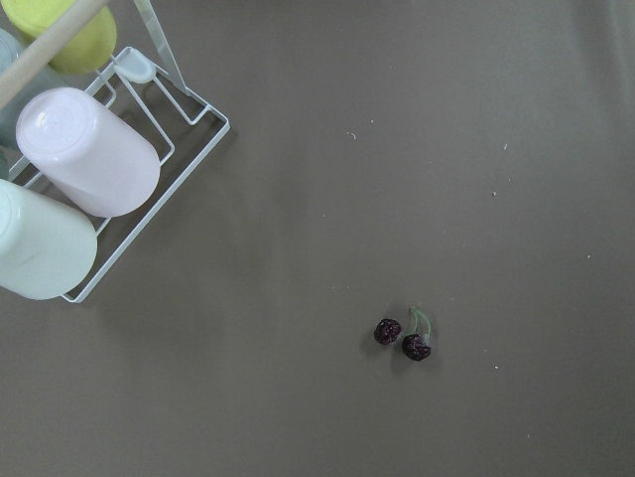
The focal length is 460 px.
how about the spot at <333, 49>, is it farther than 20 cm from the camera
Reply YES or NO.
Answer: YES
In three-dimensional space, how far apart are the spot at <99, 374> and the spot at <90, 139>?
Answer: 22.8 cm
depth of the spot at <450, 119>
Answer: 49.4 cm
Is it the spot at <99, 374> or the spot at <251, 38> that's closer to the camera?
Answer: the spot at <99, 374>
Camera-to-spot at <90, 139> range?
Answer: 29.9 cm
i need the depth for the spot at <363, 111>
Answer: 48.8 cm
